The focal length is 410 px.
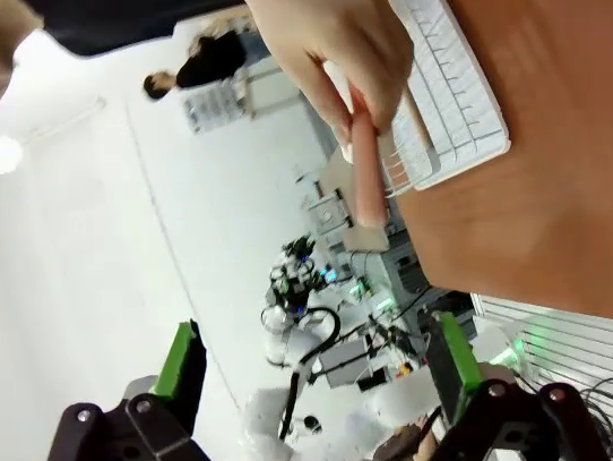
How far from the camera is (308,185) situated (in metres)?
5.832

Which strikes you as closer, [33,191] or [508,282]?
[508,282]

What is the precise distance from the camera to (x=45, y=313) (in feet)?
15.074

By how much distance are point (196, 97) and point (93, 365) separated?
3878mm

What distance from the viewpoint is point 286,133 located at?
19.146 ft

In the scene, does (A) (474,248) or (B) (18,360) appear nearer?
(A) (474,248)

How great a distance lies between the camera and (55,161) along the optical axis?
15.980 ft

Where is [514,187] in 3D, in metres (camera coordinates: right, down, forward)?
(0.329, -0.068, 0.592)

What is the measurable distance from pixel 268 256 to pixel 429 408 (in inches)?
185.36

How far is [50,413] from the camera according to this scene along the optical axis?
437.4 centimetres

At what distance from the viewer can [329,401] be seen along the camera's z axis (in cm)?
452.1

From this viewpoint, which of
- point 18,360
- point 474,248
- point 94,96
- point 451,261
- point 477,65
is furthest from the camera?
point 94,96

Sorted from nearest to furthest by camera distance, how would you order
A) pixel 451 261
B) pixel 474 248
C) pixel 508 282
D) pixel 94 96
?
pixel 508 282 < pixel 474 248 < pixel 451 261 < pixel 94 96

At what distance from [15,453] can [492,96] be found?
6.535 metres

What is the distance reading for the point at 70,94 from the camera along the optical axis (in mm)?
4728

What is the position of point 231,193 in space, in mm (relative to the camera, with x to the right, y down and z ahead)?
(-1026, -506, 5520)

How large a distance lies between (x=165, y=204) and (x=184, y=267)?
0.882m

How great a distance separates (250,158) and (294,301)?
471.3 cm

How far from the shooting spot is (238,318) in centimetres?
527.8

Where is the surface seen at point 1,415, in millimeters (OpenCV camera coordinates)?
(-4236, 2547, 4114)

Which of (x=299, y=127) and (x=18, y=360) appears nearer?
(x=18, y=360)

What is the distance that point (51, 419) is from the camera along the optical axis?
4357mm

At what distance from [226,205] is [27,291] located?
302.8 cm
